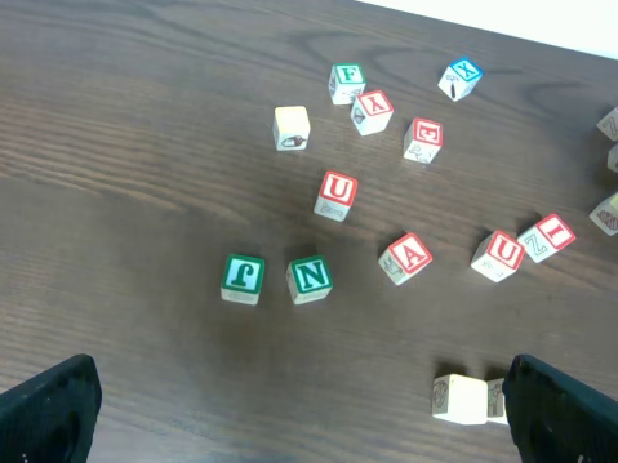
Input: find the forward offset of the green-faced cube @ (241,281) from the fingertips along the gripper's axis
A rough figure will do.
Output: 20 cm
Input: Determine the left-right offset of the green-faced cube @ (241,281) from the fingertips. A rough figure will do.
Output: 4 cm to the left
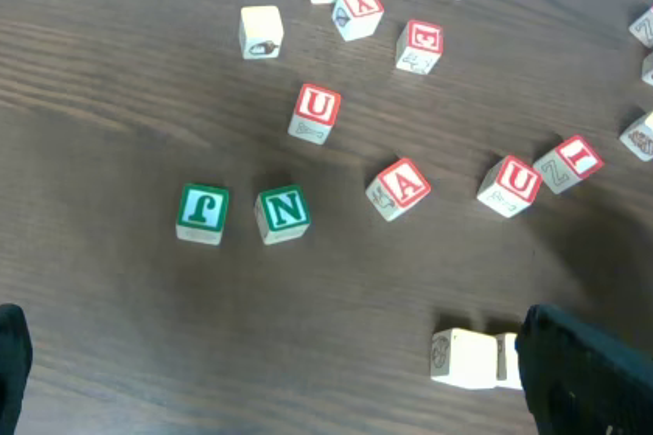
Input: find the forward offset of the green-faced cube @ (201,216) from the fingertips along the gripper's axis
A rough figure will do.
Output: 21 cm
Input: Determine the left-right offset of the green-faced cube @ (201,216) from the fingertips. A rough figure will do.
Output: 4 cm to the left
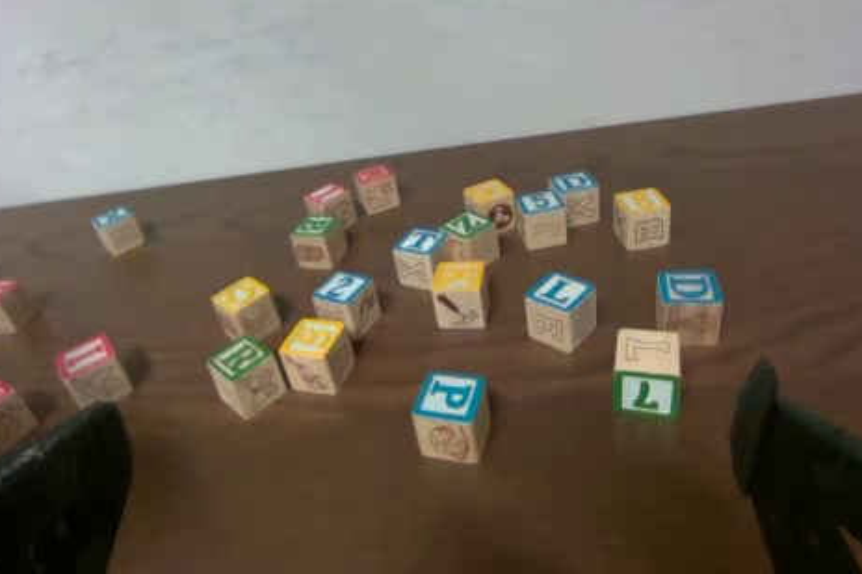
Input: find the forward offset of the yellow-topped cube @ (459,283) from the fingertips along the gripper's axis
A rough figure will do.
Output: 25 cm
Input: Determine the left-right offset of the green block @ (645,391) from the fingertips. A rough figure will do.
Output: 10 cm to the right
